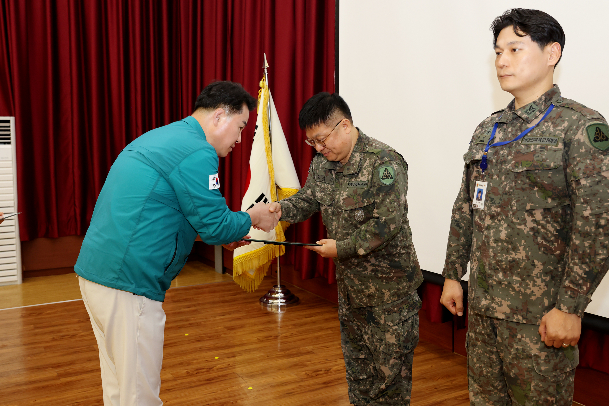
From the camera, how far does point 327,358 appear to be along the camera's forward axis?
2.91 metres

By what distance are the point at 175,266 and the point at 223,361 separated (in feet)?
4.56

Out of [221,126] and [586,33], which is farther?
[586,33]

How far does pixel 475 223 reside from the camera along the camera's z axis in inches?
60.7

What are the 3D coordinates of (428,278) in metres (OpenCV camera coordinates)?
(0.75, 0.45, 2.93)

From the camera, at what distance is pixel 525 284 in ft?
4.50

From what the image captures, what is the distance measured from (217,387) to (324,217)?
1131 mm

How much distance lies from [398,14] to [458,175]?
109cm

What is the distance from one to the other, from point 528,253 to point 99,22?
4996 millimetres

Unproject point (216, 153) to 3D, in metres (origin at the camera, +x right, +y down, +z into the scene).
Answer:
(-0.31, -0.18, 1.71)

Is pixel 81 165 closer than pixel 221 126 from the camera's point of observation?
No

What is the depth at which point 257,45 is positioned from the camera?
4.39 meters

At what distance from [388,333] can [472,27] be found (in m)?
1.66

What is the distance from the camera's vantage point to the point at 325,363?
284 centimetres

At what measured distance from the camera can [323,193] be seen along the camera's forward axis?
210 centimetres

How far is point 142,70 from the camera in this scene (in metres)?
5.32

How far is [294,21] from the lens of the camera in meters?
4.01

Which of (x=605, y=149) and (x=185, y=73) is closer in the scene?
(x=605, y=149)

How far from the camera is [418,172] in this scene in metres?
2.94

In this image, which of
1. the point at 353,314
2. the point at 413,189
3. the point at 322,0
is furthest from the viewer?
the point at 322,0

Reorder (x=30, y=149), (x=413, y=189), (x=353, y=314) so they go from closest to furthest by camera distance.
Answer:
1. (x=353, y=314)
2. (x=413, y=189)
3. (x=30, y=149)

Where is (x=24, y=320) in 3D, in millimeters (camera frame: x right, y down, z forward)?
(-2055, 861, 3569)

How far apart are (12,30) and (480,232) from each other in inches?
193
